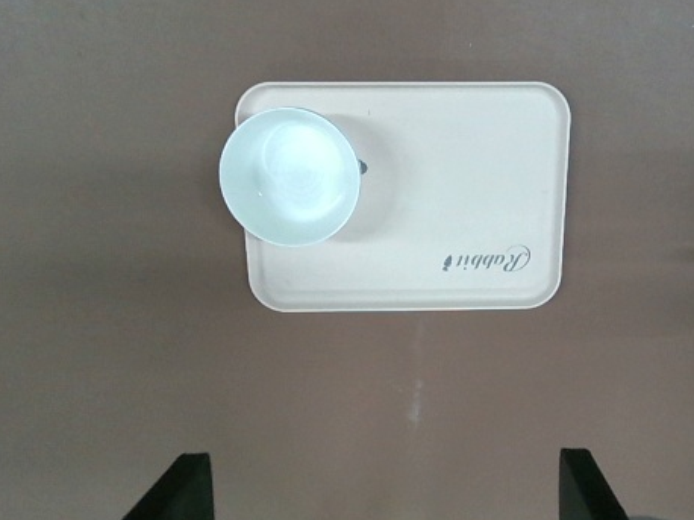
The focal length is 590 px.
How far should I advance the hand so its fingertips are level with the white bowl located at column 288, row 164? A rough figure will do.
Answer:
About 38 centimeters
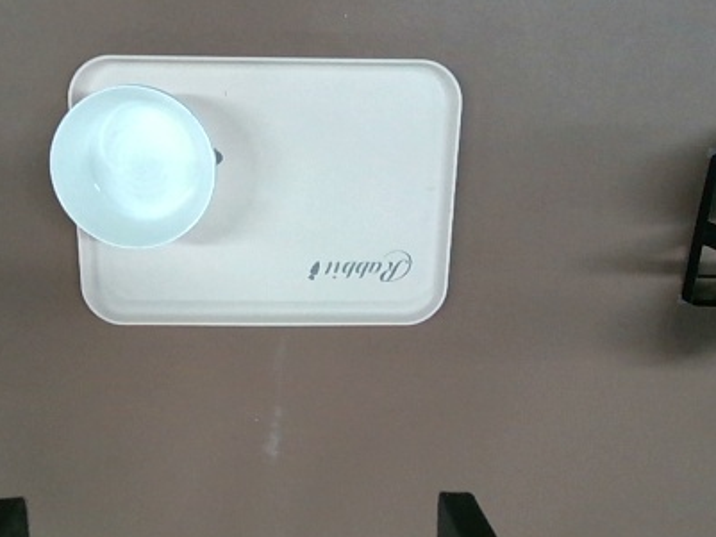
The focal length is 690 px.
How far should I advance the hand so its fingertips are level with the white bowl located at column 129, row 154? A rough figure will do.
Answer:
About 38 centimeters
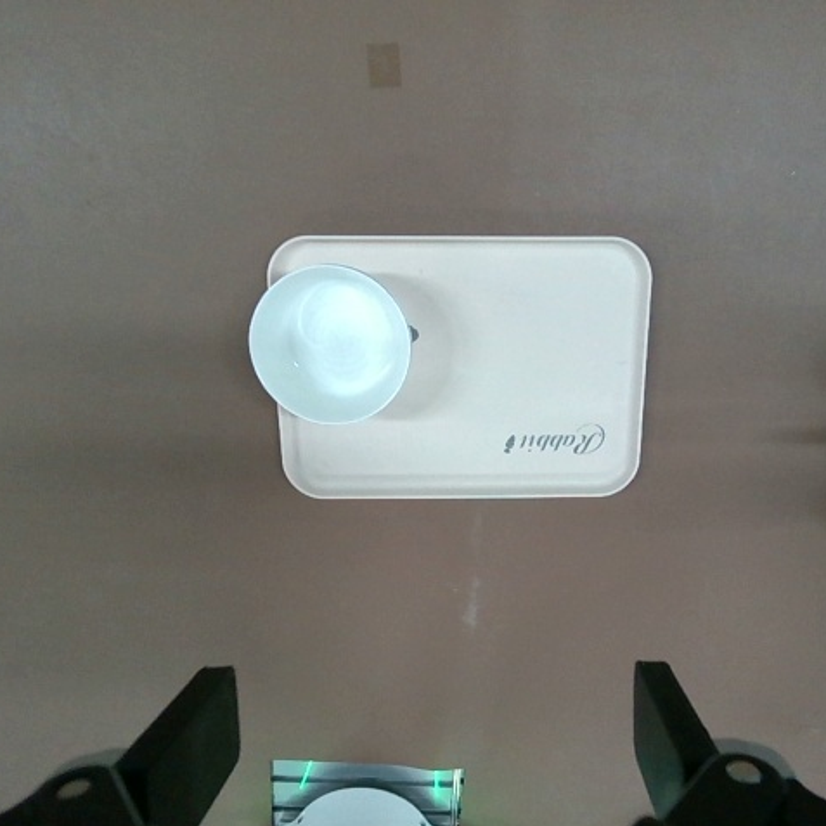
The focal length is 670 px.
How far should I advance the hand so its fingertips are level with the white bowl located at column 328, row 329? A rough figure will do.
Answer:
About 38 centimeters
